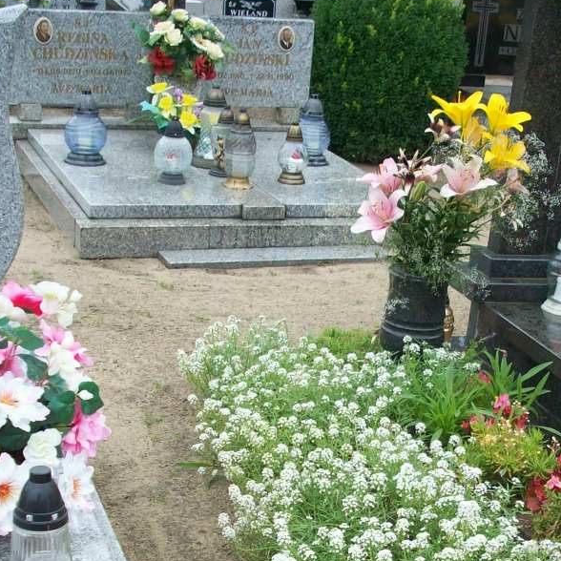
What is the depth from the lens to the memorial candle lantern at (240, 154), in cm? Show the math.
Edges: (242, 109), (238, 189)
Actual span parallel to the image plane ≈ 32.8 cm
Span in the image = √((242 − 238)² + (189 − 109)²) = 80 px
Focal length ≈ 1300 px
Depth = focal length × actual span ÷ span in the image = 1300 × 32.8 ÷ 80 = 533.0 cm
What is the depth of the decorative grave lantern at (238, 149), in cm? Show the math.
Edges: (242, 109), (238, 189)
Actual span parallel to the image plane ≈ 32.8 cm
Span in the image = √((242 − 238)² + (189 − 109)²) = 80 px
Depth = focal length × actual span ÷ span in the image = 1300 × 32.8 ÷ 80 = 533.0 cm
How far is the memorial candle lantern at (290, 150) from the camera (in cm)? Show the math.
Edges: (292, 123), (292, 185)
Actual span parallel to the image plane ≈ 24.5 cm
Span in the image = 185 − 123 = 62 px
Depth = focal length × actual span ÷ span in the image = 1300 × 24.5 ÷ 62 = 513.7 cm
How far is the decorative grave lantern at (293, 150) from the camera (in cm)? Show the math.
Edges: (292, 123), (292, 185)
Actual span parallel to the image plane ≈ 24.6 cm
Span in the image = 185 − 123 = 62 px
Depth = focal length × actual span ÷ span in the image = 1300 × 24.6 ÷ 62 = 515.8 cm
